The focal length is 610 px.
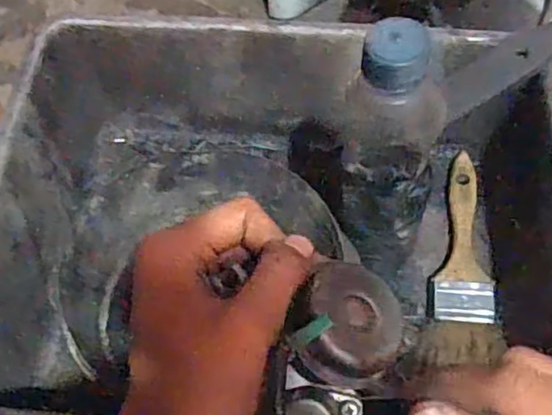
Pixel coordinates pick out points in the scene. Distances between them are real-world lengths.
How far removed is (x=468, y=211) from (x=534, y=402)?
0.326m

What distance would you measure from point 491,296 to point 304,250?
0.783 ft

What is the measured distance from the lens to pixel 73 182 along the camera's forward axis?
49.7 cm

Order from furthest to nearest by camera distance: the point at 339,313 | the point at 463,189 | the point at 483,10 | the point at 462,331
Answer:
1. the point at 483,10
2. the point at 463,189
3. the point at 462,331
4. the point at 339,313

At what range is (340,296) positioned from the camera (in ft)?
0.864

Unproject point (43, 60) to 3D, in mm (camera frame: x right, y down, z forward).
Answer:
(-172, -109, 453)

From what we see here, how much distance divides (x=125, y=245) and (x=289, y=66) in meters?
0.186

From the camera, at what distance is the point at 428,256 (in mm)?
509

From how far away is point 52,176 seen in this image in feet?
1.522

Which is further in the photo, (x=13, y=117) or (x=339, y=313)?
(x=13, y=117)

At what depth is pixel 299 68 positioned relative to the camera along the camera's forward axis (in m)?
0.476

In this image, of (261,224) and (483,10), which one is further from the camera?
(483,10)

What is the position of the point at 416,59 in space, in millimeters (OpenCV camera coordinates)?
(66, -70, 294)

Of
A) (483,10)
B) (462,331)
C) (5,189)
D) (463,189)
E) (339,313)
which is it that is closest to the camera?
(339,313)

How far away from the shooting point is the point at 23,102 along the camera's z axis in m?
0.421

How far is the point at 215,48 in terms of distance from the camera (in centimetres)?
47.3

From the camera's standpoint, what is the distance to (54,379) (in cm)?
44.4

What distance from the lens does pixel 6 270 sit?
0.400 meters

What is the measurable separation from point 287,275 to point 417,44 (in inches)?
5.14

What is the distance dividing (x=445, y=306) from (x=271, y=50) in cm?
23.5

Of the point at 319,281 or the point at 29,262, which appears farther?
the point at 29,262

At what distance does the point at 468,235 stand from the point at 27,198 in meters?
0.335

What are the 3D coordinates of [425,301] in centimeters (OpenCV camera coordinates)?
(11.7, 7.4, 47.6)
